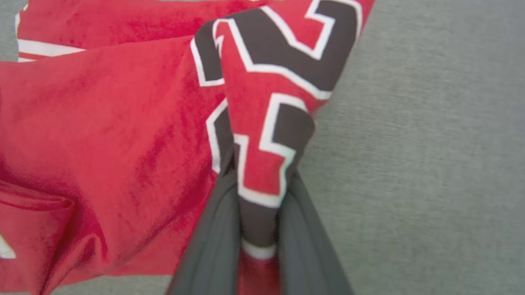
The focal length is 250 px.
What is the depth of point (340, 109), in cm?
15.2
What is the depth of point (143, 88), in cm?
14.5
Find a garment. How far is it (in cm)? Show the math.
Pixel: (82, 135)
Endpoints: (150, 273), (155, 0)
Size in the image = √((155 − 150)² + (273 − 0)²) = 273 px
Real size ≈ 16.9 cm
Distance from the camera = focal length × real size / size in the image = 250 × 16.9 / 273 = 15.5 cm
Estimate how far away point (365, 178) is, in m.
0.146
